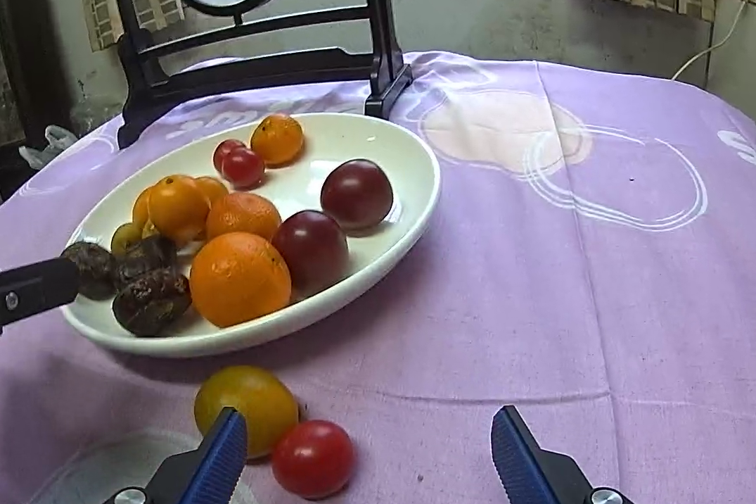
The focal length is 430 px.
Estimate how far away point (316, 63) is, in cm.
42.7
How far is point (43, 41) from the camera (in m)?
1.001
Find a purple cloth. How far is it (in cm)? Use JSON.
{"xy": [620, 269], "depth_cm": 21.3}
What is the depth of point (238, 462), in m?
0.112
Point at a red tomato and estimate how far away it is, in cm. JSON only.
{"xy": [316, 456], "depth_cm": 14.2}
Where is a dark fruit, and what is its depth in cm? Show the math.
Position in the image: (359, 189)
Edge pixels: (333, 170), (382, 219)
Size in the image = √((382 − 333)² + (219 − 170)²) = 69 px
Real size ≈ 3.9 cm
Distance = focal length × real size / size in the image = 430 × 3.9 / 69 = 24.3 cm
